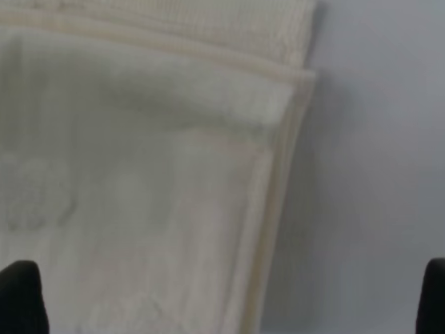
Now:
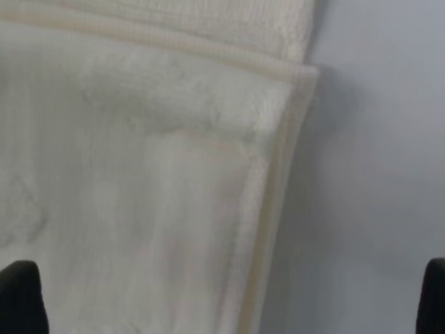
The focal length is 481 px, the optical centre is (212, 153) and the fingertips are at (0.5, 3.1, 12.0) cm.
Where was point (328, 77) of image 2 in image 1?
[325, 79]
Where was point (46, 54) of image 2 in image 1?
[80, 58]
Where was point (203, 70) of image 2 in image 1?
[217, 73]
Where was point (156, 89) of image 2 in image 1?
[177, 89]
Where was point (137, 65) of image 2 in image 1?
[160, 68]
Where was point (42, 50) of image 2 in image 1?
[76, 55]
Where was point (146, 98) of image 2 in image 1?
[168, 97]
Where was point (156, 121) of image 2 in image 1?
[176, 117]
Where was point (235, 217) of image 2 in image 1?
[244, 201]
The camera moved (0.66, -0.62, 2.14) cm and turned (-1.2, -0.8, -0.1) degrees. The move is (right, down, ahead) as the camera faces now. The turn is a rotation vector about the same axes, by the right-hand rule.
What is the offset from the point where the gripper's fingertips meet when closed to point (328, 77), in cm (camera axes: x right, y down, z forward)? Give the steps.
Match in image 1: (325, 79)
Lens distortion: small
Without the rotation = (325, 79) rotated by (1.2, 0.8, 0.1) degrees = (333, 69)
Parallax in y = 69 − 77 = -8 px, too small to triangulate
Depth by eye ≈ 14.5 cm
Right of the camera = (x − centre x) × depth ÷ focal length = (328 − 212) × 14.5 ÷ 481 = 3.5 cm
Down from the camera = (y − centre y) × depth ÷ focal length = (77 − 153) × 14.5 ÷ 481 = -2.3 cm
From the fingertips = (right, down, depth) − fingertips = (3.5, -2.3, 14.5) − (0.5, 3.1, 12.0) = (3.0, -5.4, 2.5) cm
Would closing now pinch that exact spot? no
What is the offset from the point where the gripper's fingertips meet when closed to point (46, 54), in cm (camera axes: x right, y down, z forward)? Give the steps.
Match in image 1: (80, 58)
Lens distortion: small
Without the rotation = (80, 58) rotated by (1.2, 0.8, 0.1) degrees = (87, 48)
Parallax in x = 87 − 46 = 41 px
Pixels from centre = 87 − 212 = -125 px
Depth = (focal length × move right − pixels from centre × move ahead) ÷ parallax = (481 × 0.66 − (-125) × 2.14) ÷ 41 = (317.46 − (-267.5)) ÷ 41 = 584.96 ÷ 41 = 14.3 cm
Right of the camera = (x − centre x) × depth ÷ focal length = (46 − 212) × 14.3 ÷ 481 = -4.9 cm
Down from the camera = (y − centre y) × depth ÷ focal length = (54 − 153) × 14.3 ÷ 481 = -2.9 cm
From the fingertips = (right, down, depth) − fingertips = (-4.9, -2.9, 14.3) − (0.5, 3.1, 12.0) = (-5.4, -6.0, 2.3) cm
Would closing now pinch that exact spot? no
